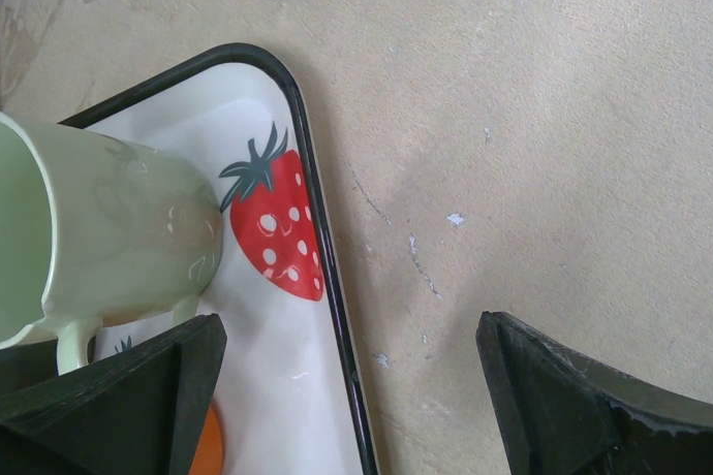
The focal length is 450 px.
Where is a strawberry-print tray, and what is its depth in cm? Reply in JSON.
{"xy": [215, 113], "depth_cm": 22.5}
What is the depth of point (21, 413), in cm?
6.8
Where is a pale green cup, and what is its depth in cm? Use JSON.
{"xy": [78, 224], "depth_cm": 14.9}
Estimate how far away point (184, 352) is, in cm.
11.9
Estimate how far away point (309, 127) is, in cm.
19.4
